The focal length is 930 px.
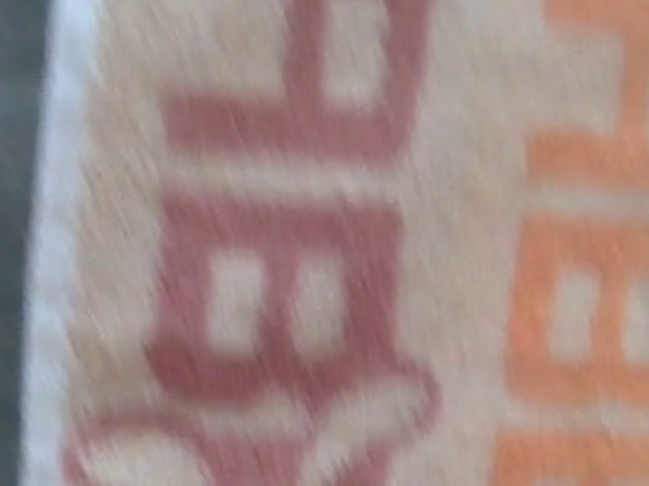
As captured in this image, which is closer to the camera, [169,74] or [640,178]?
[169,74]

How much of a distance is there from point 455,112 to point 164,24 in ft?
0.17

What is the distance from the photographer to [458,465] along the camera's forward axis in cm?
16.2

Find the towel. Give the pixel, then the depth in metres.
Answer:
(320, 269), 0.161 metres

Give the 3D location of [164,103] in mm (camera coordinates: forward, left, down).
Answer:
(155, 26, -23)

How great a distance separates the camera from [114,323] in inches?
5.90

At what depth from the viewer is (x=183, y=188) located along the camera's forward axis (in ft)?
0.51

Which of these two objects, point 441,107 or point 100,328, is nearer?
point 100,328

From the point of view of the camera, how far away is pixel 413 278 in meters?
0.17

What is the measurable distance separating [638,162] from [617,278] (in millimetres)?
22

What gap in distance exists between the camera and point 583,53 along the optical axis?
177mm

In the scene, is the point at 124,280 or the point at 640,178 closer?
the point at 124,280

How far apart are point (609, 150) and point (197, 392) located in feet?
0.28

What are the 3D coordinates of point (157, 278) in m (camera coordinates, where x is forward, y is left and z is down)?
(0.153, 0.028, 0.006)

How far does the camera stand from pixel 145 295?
15.2 cm

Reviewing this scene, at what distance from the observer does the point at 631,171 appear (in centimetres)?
17.7

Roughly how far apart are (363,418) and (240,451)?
22 millimetres

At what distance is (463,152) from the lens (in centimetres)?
17.0
